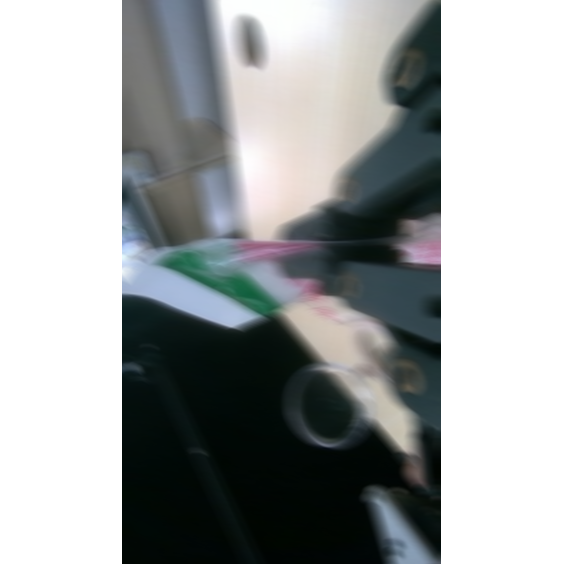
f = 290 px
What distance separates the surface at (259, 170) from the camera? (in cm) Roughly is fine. 47
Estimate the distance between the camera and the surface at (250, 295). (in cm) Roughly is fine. 14
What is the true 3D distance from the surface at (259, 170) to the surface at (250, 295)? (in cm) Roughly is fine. 38
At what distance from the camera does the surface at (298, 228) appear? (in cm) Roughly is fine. 10
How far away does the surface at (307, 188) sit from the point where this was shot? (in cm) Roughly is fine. 39
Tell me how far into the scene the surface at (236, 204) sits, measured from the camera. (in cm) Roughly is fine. 213
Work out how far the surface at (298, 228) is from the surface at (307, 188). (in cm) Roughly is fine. 31
